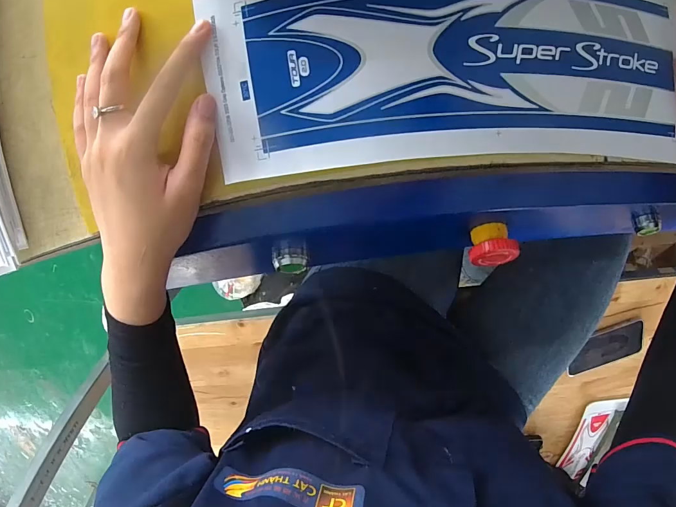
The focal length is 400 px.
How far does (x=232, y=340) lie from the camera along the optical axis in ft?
1.990

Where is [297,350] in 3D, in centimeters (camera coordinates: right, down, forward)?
(-4.5, 10.4, 42.0)

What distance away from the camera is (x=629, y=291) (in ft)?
1.741

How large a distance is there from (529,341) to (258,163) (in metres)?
0.394

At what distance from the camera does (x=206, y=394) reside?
663 mm

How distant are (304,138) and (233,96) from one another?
49mm

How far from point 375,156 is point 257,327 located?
0.435 m

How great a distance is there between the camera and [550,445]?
66.8 cm

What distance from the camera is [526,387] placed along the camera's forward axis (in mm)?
440

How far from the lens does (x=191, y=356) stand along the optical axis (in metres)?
0.627

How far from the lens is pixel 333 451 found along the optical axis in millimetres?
223

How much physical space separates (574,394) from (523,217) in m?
0.512

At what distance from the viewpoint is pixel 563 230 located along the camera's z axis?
30.9cm

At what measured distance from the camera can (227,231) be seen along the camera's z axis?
0.298 meters

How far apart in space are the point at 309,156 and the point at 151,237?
0.102 m

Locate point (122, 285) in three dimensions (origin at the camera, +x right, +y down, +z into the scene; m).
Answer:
(-0.139, 0.016, 0.227)

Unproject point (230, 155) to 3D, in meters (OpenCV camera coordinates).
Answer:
(-0.064, -0.059, 0.222)

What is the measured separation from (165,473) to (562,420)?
2.386 feet
